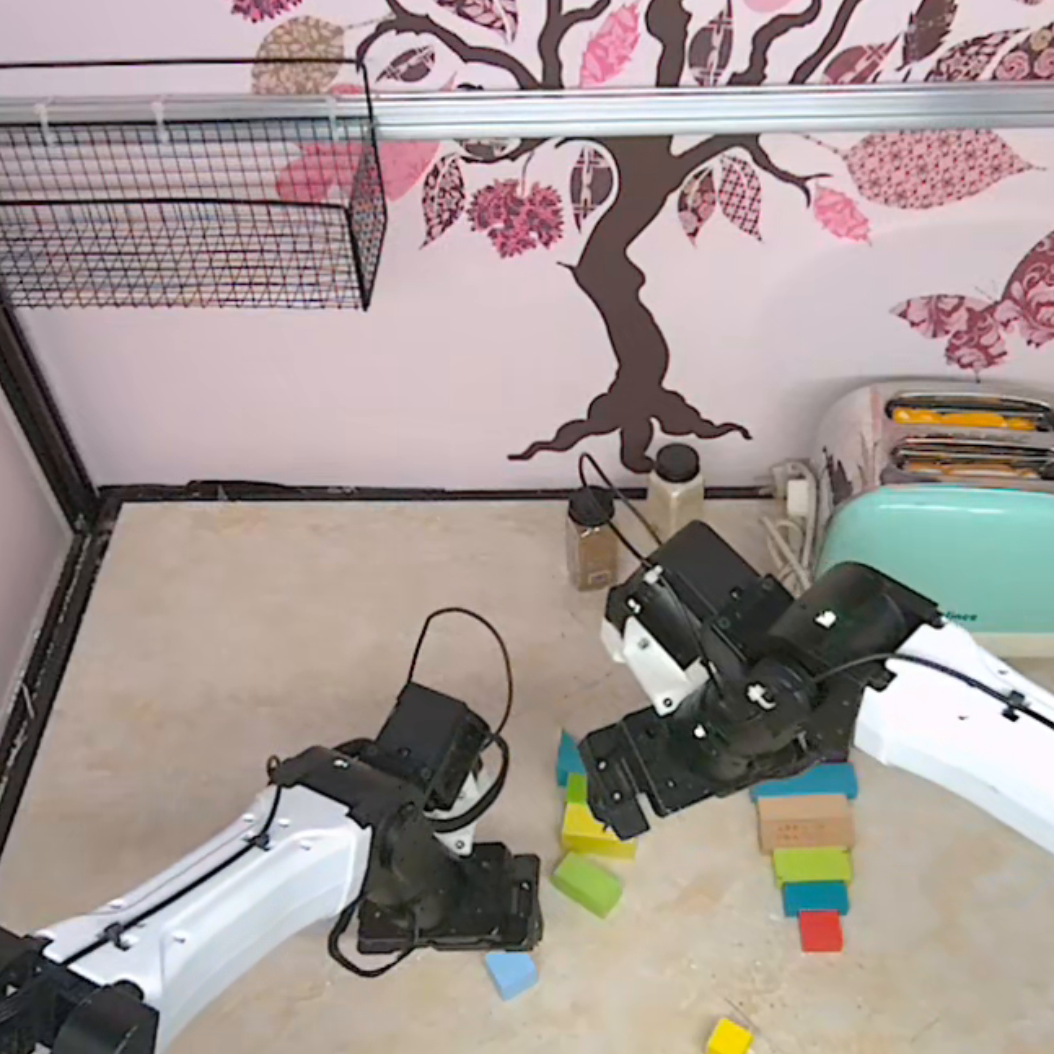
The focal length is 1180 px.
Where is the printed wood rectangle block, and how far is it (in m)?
(777, 830), 0.978 m
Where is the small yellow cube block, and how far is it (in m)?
(732, 1045), 0.857 m
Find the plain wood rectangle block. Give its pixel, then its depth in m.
(777, 815), 0.990 m
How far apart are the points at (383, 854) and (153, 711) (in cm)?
52.3
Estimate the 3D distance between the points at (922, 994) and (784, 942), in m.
0.110
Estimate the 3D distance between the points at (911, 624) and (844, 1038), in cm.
44.6
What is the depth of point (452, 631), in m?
1.135
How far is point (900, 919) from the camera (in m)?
0.939
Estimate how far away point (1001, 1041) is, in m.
0.876
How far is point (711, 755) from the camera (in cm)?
68.1
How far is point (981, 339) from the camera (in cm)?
115.1
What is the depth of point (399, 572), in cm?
119.3
